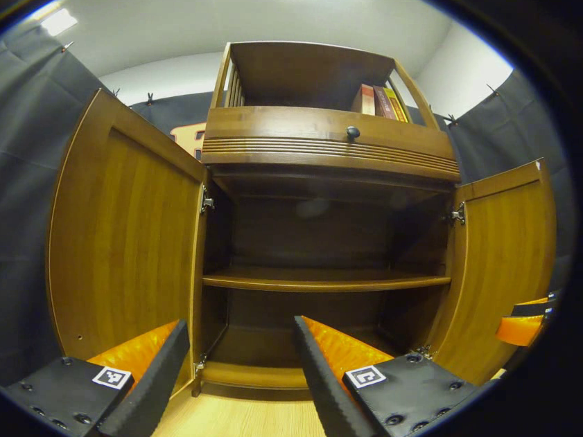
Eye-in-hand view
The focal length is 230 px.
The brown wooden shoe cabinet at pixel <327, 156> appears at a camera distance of 39.1cm.
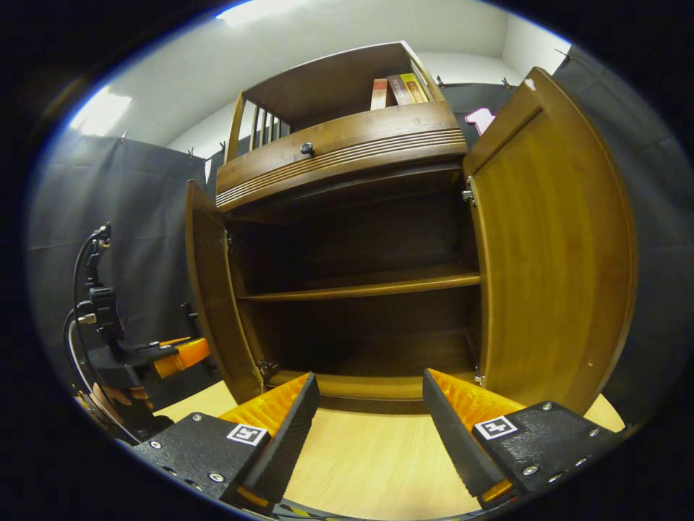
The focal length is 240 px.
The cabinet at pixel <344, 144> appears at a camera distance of 41.0cm.
